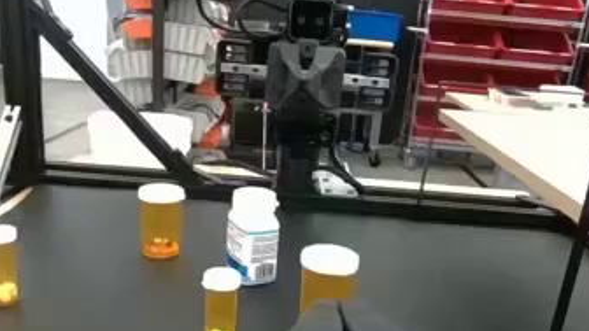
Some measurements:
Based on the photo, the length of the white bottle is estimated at 0.3 ft.
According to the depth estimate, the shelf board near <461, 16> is 13.8 ft from the camera.
